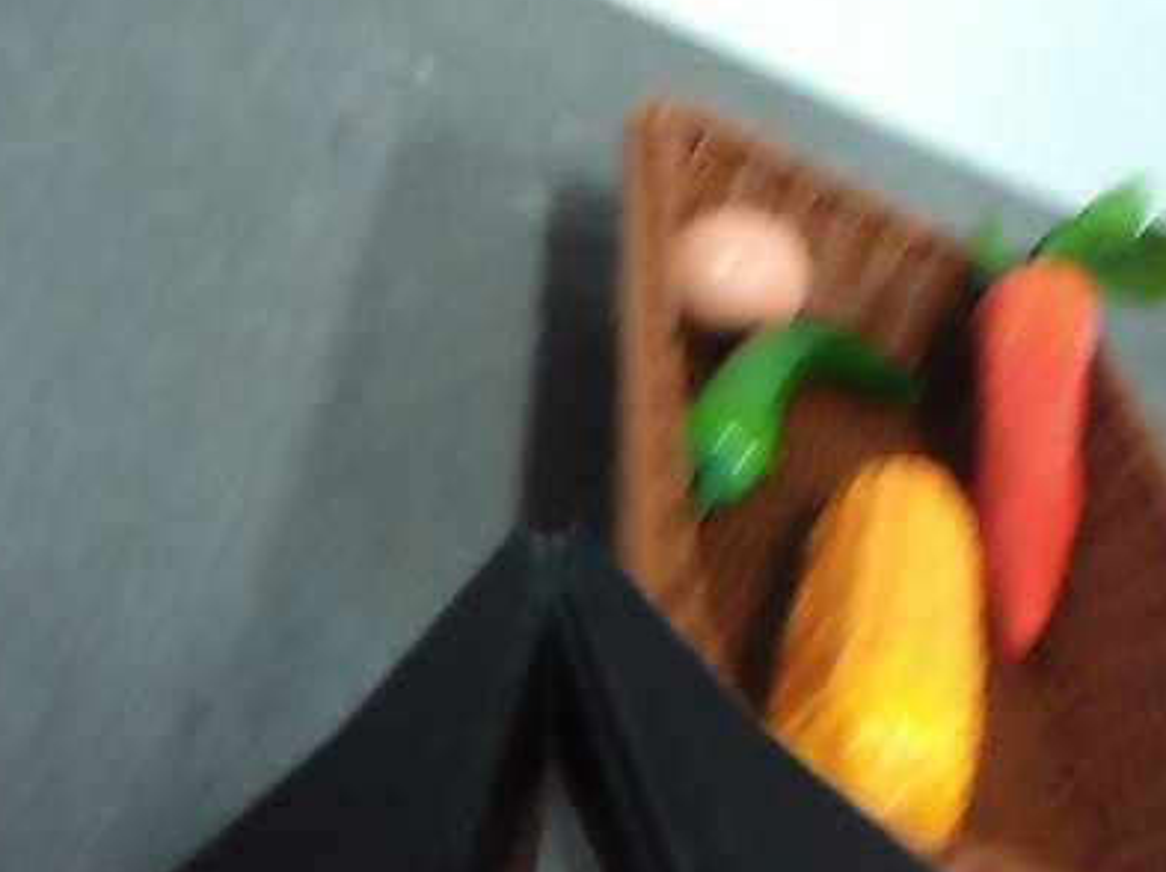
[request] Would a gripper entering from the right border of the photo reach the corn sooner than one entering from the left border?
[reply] yes
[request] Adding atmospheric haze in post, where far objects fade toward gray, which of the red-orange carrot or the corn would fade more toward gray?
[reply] the red-orange carrot
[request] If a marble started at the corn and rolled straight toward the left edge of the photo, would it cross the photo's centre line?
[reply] yes
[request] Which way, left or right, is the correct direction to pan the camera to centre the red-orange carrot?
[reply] right
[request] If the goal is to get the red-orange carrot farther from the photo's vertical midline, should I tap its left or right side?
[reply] left
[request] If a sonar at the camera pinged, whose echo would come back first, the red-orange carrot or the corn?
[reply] the corn
